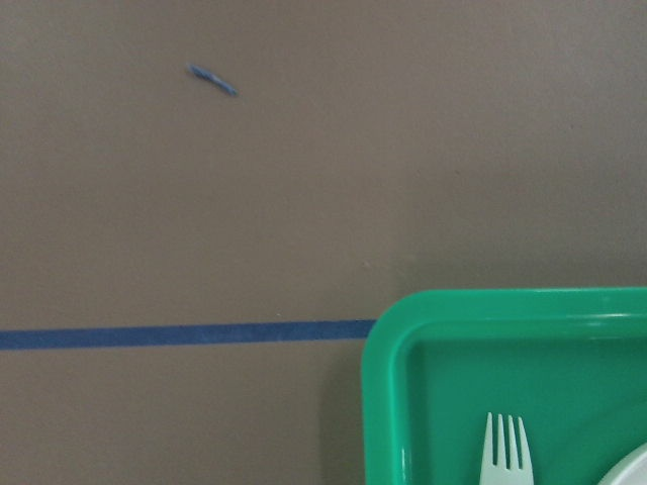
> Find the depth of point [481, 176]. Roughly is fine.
253 mm
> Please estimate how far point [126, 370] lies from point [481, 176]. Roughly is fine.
214 mm
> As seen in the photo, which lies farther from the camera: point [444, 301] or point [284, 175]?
point [284, 175]
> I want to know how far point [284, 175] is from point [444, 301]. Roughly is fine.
107 mm
